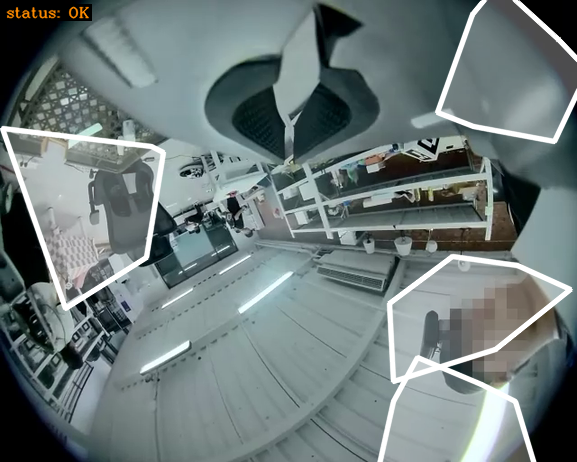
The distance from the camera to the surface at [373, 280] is 5.6 feet.
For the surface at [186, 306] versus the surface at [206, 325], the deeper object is the surface at [186, 306].
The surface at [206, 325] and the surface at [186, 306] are 5.1 feet apart.
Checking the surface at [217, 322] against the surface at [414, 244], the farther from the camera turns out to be the surface at [217, 322].
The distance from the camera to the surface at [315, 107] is 0.2 feet.
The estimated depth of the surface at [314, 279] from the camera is 9.0 feet.
